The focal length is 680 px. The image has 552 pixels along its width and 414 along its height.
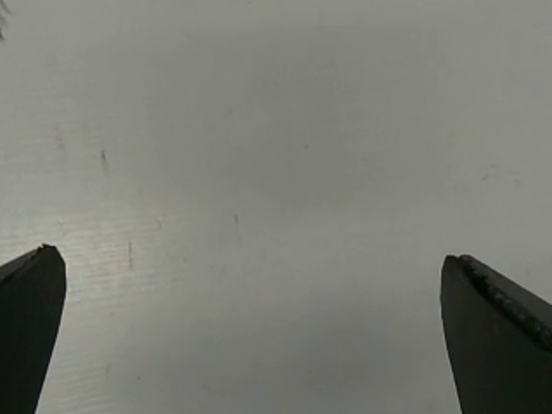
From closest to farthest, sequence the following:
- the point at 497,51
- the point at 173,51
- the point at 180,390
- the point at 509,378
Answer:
the point at 509,378, the point at 180,390, the point at 173,51, the point at 497,51

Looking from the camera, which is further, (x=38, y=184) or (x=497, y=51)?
(x=497, y=51)

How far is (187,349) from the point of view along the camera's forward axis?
0.39 m

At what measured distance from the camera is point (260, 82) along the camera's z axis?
420 millimetres

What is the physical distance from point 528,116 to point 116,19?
0.27 meters

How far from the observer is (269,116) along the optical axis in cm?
41.8

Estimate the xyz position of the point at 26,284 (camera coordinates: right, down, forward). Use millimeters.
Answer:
(-47, 15, 129)

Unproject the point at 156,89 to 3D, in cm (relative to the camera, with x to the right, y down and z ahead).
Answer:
(-7.2, -7.2, 40.9)

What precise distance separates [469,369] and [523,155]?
0.34 meters

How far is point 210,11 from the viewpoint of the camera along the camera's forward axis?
42.1 centimetres

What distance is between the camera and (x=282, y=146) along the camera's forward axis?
1.368 ft

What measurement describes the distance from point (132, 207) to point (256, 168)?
0.08 m

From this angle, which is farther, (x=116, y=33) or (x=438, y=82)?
(x=438, y=82)

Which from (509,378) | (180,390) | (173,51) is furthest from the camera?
(173,51)

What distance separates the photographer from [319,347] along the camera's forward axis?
0.40 m

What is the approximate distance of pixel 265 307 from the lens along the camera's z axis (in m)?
0.40

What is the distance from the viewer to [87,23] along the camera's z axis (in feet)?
1.34

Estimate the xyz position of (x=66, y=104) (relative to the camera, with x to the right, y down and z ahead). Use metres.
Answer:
(-0.124, -0.061, 0.400)

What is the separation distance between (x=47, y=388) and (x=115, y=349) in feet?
0.14

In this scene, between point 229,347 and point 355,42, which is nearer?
point 229,347

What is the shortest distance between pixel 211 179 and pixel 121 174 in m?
0.05

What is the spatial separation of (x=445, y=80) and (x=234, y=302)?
19.7 centimetres

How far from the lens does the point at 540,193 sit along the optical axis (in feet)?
1.44
